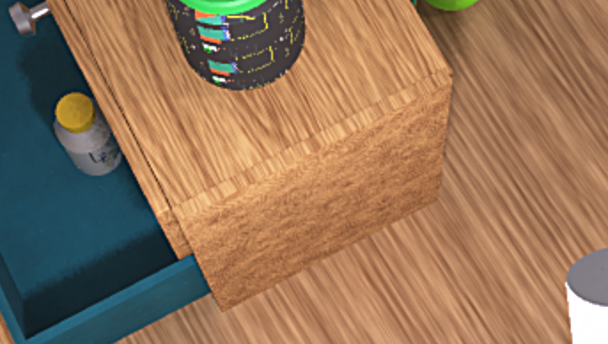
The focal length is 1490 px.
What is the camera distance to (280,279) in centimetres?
123.4

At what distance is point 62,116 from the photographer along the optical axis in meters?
1.176

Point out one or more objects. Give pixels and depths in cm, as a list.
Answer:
- bottle (87, 135): 118.9 cm

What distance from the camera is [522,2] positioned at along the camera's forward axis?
1.307 meters

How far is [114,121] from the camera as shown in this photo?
100.5 cm

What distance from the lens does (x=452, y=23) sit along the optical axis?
1304 millimetres

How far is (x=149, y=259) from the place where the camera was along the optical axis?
1240 millimetres

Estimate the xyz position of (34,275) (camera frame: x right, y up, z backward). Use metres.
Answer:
(-0.226, -0.087, -1.241)

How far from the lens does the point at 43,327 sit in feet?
4.028

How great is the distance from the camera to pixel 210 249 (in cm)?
105.9
